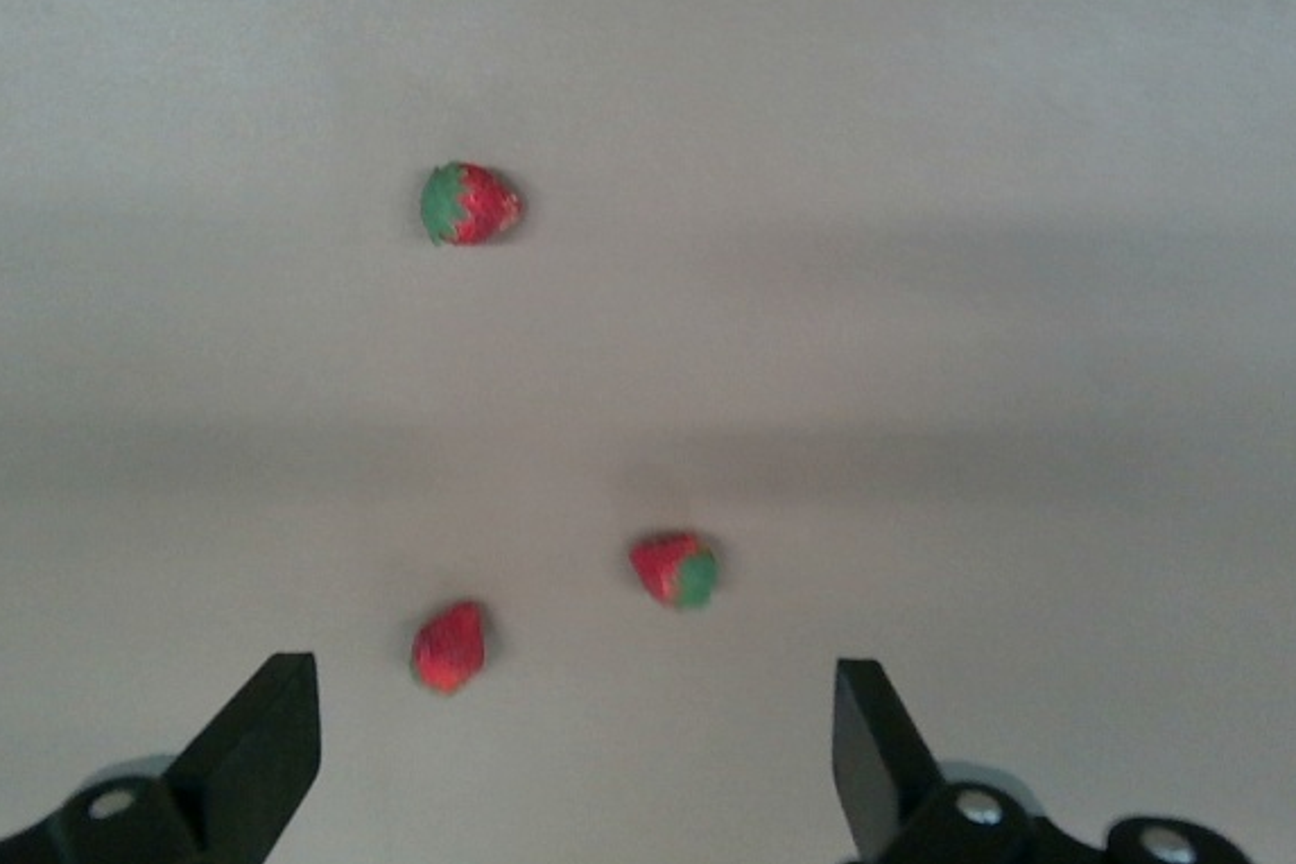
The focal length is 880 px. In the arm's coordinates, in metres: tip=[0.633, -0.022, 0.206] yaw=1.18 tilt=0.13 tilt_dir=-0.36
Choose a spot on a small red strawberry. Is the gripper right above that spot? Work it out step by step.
Small red strawberry: pixel (448, 654)
Going straight down, the gripper lands at: (610, 379)
Gap right in the image ≈ -0.070 m
Gap up in the image ≈ -0.113 m
Image right, in the arm's axes = (cos(yaw), sin(yaw)) = (cos(1.18), sin(1.18)) = (0.381, 0.925)
Image up, in the arm's axes = (-sin(yaw), cos(yaw)) = (-0.925, 0.381)
Move = gap right × image right + gap up × image up = -0.070 × (0.381, 0.925) + (-0.113) × (-0.925, 0.381) = (0.078, -0.108) m
New position = tip + move = (0.633, -0.022) + (0.078, -0.108) = (0.711, -0.130) m
Distance to move = √(0.078² + (-0.108)²) = 0.133 m
Lined up (within 0.02 m)? 0.133 ≥ 0.02, so no
